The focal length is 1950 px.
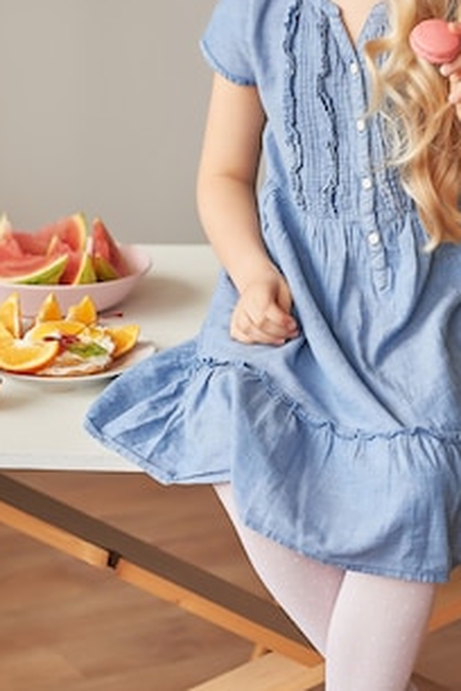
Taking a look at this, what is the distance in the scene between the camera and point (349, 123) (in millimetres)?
2282

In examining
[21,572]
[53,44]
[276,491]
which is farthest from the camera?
[53,44]

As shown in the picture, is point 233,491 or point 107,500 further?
point 107,500

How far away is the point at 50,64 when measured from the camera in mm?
4844

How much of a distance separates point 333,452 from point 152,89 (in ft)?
9.33

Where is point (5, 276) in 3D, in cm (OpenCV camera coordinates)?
(-30, -9, 261)

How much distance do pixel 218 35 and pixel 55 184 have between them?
2589mm

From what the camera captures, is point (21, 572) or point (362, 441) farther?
point (21, 572)

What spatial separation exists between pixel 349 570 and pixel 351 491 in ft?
0.30

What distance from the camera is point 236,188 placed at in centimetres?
240

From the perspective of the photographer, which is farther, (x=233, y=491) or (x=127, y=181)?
(x=127, y=181)

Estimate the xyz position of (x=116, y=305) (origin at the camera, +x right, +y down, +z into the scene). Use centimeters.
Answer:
(-15, -5, 263)

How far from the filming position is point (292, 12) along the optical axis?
2.32 meters

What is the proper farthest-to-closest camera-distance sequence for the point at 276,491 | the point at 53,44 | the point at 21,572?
1. the point at 53,44
2. the point at 21,572
3. the point at 276,491

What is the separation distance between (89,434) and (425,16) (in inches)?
23.9

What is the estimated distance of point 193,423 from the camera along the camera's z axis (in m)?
2.20

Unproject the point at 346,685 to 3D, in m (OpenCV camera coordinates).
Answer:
(0.13, 0.38, 2.17)

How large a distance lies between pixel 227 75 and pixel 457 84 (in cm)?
41

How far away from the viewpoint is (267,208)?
2330 mm

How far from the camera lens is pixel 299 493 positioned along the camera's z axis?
83.9 inches

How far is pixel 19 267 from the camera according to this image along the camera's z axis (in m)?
2.63

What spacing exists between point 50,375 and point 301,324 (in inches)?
12.1

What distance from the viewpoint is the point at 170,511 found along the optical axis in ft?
13.7
